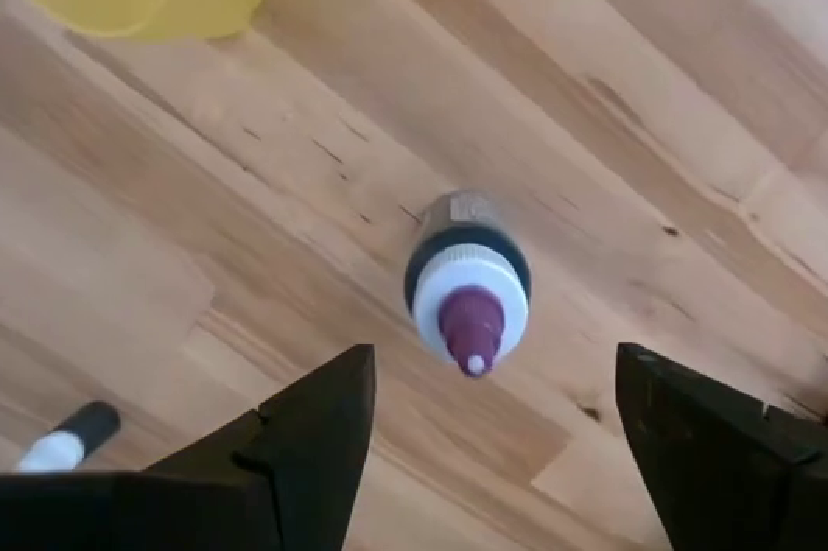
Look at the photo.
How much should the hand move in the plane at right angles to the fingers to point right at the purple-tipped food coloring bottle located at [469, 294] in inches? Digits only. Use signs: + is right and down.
[-0.2, -0.5]
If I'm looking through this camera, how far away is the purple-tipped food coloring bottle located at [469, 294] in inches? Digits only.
4.5
